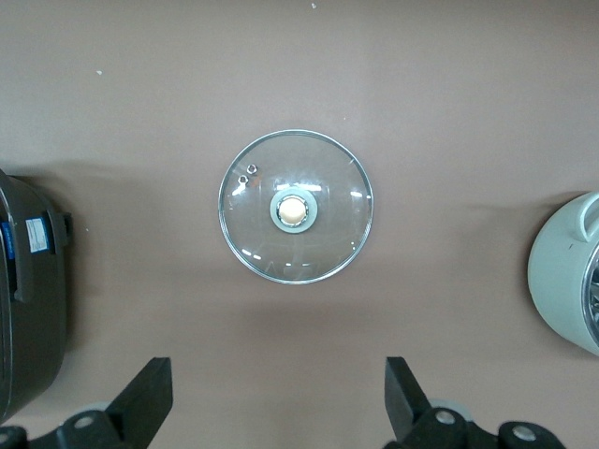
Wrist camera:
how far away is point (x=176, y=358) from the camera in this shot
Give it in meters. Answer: Its depth is about 0.598 meters.
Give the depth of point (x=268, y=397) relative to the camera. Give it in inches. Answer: The camera is 23.7 inches from point (x=268, y=397).
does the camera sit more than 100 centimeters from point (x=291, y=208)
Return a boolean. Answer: False
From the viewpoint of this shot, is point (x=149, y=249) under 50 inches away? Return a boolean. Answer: True
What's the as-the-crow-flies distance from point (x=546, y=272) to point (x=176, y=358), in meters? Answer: I'd say 0.583 meters.
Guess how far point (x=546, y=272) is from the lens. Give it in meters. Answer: That's 0.514 meters.
